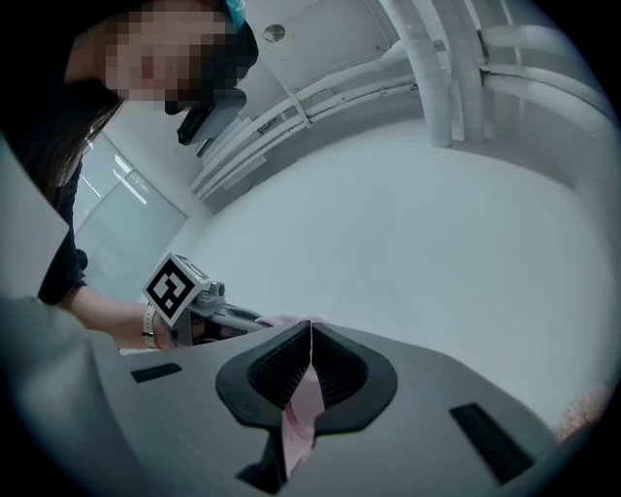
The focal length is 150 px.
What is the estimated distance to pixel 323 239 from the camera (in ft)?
1.714

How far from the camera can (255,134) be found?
121.9cm

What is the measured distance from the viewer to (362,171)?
2.178 ft

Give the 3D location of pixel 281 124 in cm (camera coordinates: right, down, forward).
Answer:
(-26.6, -111.6, 109.0)

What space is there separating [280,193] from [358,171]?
0.560m

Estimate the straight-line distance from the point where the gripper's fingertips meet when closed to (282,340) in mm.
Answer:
32

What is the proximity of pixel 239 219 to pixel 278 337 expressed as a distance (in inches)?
49.77

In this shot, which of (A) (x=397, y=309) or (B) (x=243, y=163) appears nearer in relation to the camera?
(A) (x=397, y=309)

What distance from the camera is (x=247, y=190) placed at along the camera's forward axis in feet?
5.397

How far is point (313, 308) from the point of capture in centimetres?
38.4

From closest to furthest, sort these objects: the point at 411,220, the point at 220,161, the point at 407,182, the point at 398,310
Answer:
the point at 398,310 < the point at 411,220 < the point at 407,182 < the point at 220,161

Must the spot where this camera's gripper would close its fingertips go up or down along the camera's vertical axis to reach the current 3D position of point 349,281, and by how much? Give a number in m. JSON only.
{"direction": "down", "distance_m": 0.037}

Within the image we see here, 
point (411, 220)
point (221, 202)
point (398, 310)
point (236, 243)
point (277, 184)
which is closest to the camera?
point (398, 310)

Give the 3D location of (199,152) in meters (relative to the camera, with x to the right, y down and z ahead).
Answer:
(-1.456, -1.233, 1.435)

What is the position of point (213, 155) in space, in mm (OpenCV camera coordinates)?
(-1180, -1114, 1416)

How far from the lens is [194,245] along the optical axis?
170.4cm

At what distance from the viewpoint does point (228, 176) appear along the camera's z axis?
1572mm

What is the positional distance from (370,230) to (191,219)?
7.654 ft

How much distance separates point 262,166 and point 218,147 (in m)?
0.583

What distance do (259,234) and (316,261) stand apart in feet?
1.517

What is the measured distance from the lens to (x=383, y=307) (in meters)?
0.297

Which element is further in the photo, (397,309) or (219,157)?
(219,157)

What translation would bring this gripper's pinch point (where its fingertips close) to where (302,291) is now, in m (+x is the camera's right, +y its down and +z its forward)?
(-0.020, 0.083, 0.331)

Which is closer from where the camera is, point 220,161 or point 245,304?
point 245,304

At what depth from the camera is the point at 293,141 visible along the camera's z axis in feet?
5.055

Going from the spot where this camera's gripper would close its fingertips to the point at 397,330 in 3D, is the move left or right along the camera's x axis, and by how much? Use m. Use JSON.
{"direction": "right", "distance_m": 0.186}

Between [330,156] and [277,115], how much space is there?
0.685 m
